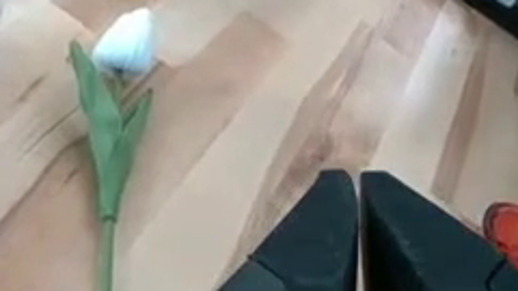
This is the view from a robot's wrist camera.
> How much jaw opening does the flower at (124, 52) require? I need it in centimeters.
It's about 3.0 cm across.
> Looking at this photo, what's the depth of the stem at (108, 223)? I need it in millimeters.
330 mm from the camera.
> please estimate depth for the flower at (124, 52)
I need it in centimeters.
Looks like 38.2 cm.
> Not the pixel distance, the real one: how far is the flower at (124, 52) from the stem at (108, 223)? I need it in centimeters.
Around 9.8 cm, point to point.
